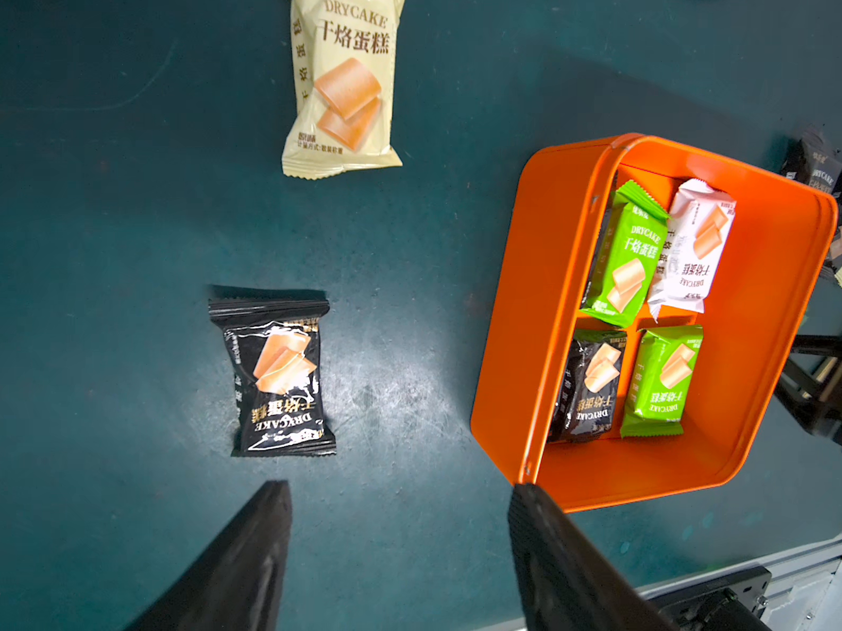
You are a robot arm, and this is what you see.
Imagine a barrier running down the right edge of the frame. Which would be nearer to it sideways, the pale yellow packet near (341, 30) or the green cookie packet near (668, 353)?
A. the pale yellow packet B. the green cookie packet
=> B
If something were placed exactly halfway between the pale yellow packet near (341, 30) and the green cookie packet near (668, 353), would it appear to the right of the pale yellow packet near (341, 30)?
A. yes B. no
=> A
Which side of the frame, left or right, holds the orange storage box near (614, 470)?
A. right B. left
=> A
